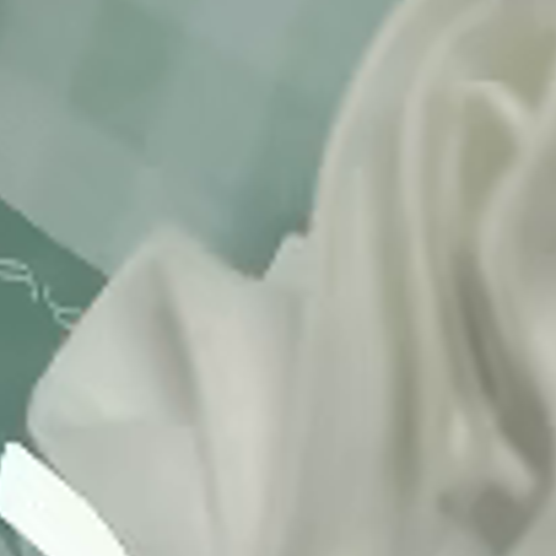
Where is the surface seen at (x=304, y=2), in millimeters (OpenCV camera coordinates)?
(7, -76, 355)

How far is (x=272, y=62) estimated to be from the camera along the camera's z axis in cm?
36.0

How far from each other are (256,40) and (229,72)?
0.50 inches

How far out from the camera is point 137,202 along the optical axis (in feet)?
1.287

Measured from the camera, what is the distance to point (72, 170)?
412 mm

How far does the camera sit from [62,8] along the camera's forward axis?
417 mm

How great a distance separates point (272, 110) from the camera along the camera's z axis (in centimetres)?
35.9

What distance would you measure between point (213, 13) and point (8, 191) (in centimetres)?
10.5

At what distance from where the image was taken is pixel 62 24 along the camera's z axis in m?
0.416

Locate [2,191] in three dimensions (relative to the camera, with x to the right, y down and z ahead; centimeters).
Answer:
(-9.6, -3.0, 43.4)

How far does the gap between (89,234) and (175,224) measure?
0.039m

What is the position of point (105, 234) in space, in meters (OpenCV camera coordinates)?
(-0.056, -0.014, 0.400)

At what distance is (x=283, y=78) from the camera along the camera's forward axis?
0.358 metres

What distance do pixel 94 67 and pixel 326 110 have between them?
97 mm

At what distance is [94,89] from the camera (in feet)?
1.333

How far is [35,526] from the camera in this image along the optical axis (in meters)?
0.419
